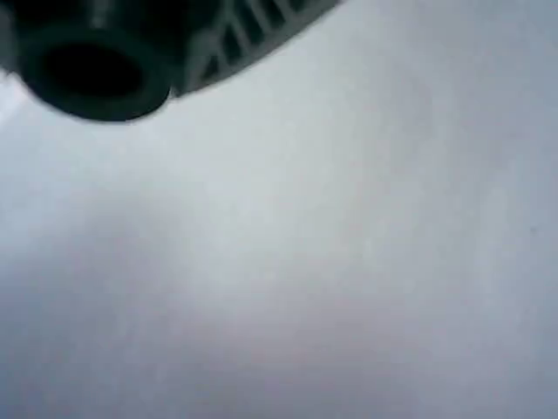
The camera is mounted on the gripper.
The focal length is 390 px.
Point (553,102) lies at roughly 15.5 centimeters from the camera.
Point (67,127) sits 16.5 centimeters from the camera.
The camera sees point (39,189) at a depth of 17.9 centimeters.
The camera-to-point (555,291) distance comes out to 19.2 centimeters.
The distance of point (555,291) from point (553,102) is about 9.4 centimeters.
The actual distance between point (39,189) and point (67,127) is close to 3.5 centimeters.
